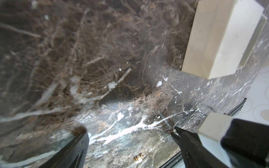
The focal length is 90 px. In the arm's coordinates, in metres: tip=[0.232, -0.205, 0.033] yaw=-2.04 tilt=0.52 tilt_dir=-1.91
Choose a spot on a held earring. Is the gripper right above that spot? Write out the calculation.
Held earring: pixel (174, 131)
Where the gripper would land: (122, 120)
Offset right in the picture: about 0.116 m
Offset up in the picture: about -0.083 m
Picture right, in the arm's axes = (cos(yaw), sin(yaw)) = (cos(-2.04), sin(-2.04)) = (-0.452, -0.892)
Picture up, in the arm's axes = (-sin(yaw), cos(yaw)) = (0.892, -0.452)
Move = offset right * picture right + offset up * picture up = 0.116 * (-0.452, -0.892) + (-0.083) * (0.892, -0.452) = (-0.126, -0.066) m
Target = tip + move = (0.232, -0.205) + (-0.126, -0.066) = (0.106, -0.271) m
Length of the move = sqrt((-0.126)^2 + (-0.066)^2) = 0.142 m
Lined up (within 0.02 m)? 0.142 >= 0.02, so no
